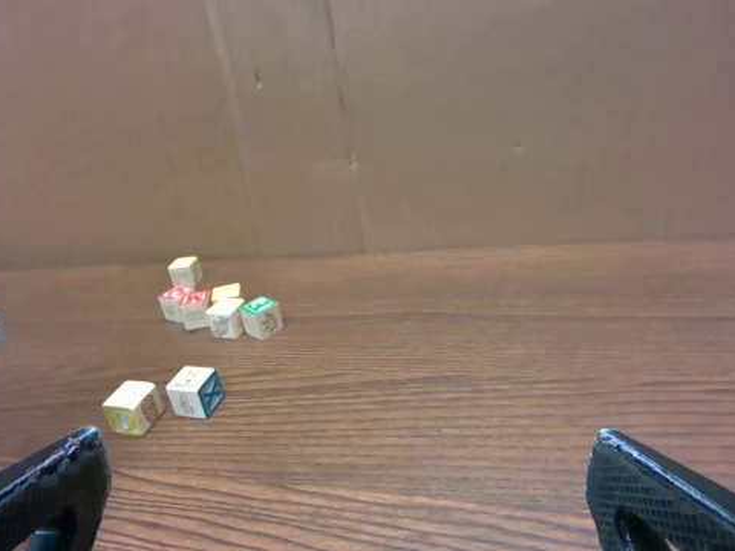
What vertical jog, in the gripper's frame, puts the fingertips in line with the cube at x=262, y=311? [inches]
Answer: 7 inches down
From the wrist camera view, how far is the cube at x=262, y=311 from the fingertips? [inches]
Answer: 16 inches
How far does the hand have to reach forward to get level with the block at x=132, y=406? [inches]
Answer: 9 inches
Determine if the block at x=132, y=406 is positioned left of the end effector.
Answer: yes
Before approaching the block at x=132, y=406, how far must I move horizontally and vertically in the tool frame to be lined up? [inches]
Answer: 7 inches to the left and 7 inches down
